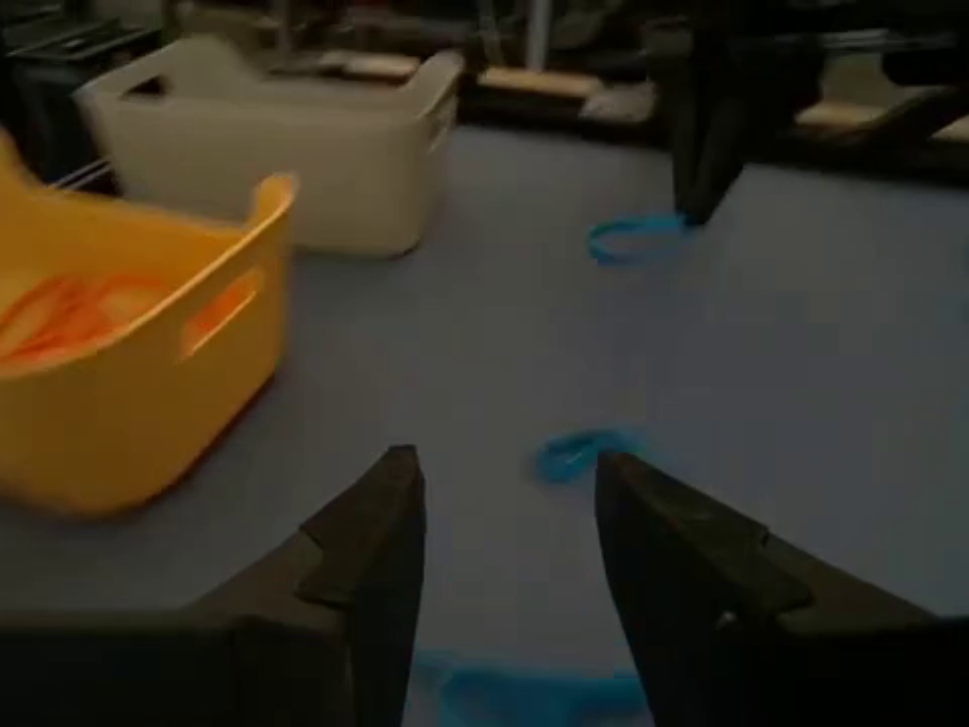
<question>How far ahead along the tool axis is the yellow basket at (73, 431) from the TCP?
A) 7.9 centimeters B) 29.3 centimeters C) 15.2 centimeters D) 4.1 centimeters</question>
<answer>A)</answer>
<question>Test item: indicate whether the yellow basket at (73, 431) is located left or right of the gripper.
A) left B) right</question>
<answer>A)</answer>
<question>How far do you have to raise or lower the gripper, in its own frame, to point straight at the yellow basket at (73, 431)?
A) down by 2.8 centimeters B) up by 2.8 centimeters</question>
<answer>A)</answer>
